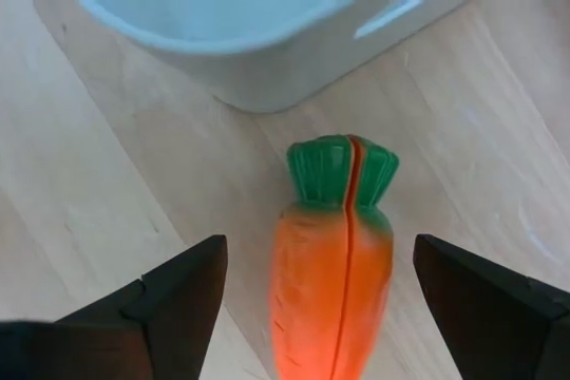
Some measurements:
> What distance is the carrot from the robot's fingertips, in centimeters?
1.7 centimetres.
